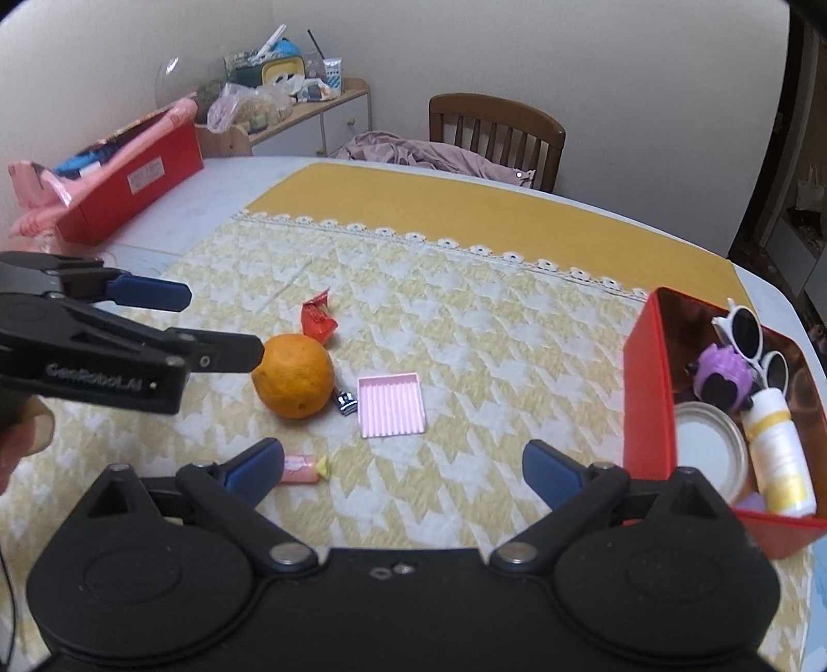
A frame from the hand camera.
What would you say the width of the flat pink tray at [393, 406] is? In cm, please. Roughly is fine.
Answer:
about 4 centimetres
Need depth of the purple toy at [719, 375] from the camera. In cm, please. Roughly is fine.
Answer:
about 21 centimetres
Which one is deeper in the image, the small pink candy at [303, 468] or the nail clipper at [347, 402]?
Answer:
the nail clipper
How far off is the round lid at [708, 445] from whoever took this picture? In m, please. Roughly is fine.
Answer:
about 0.18 metres
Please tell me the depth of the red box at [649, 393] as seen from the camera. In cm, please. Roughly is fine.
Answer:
about 21 centimetres
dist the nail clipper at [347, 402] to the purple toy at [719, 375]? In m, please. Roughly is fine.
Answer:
about 0.27 metres
